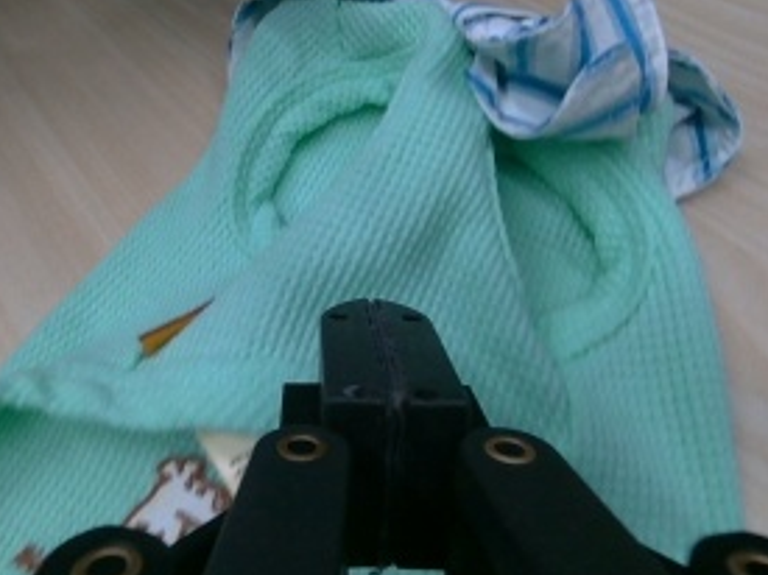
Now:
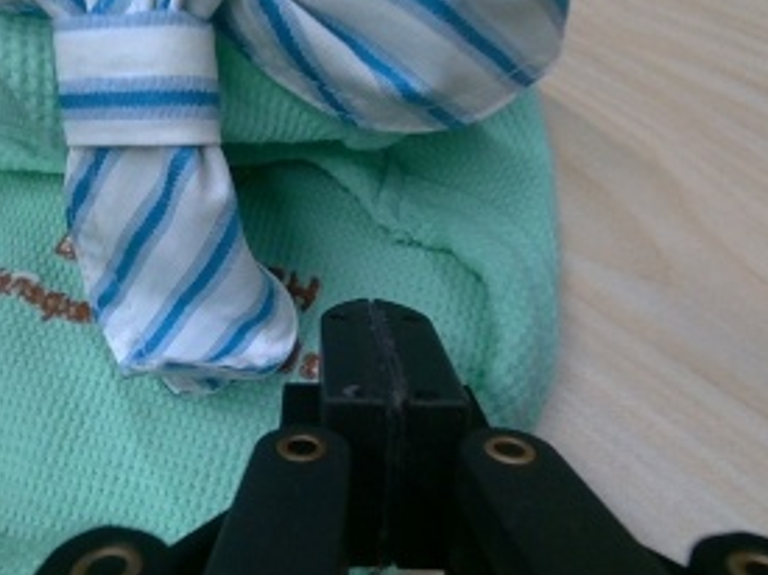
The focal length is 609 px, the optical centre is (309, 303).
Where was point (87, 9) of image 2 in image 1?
moved
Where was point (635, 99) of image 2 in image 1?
[740, 216]
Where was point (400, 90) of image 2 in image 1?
moved
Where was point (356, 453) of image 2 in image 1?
on the gripper
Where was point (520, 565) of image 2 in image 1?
on the gripper
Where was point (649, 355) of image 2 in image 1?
out of view
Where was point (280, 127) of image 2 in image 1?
moved
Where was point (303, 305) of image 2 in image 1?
hidden
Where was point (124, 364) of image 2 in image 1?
hidden
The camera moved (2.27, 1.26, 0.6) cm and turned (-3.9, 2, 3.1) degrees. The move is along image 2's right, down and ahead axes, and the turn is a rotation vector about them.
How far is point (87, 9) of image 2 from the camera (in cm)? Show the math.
Match in image 1: it moved, so can't triangulate
Depth by eye ≈ 9.9 cm
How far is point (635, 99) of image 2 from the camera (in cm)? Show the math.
Match in image 1: (740, 216)
Lens distortion: small
Corrected for the turn = (740, 216) rotated by (3.9, -2, -3.1) degrees = (708, 153)
Disparity in x = 708 - 635 = 73 px
Pixels from centre = 708 - 309 = 399 px
Depth = (focal length * move right - pixels from centre * move ahead) / disparity = (609 * 2.27 - 399 * 0.6) / 73 = (1382.43 - 239.4) / 73 = 1143.03 / 73 = 15.7 cm
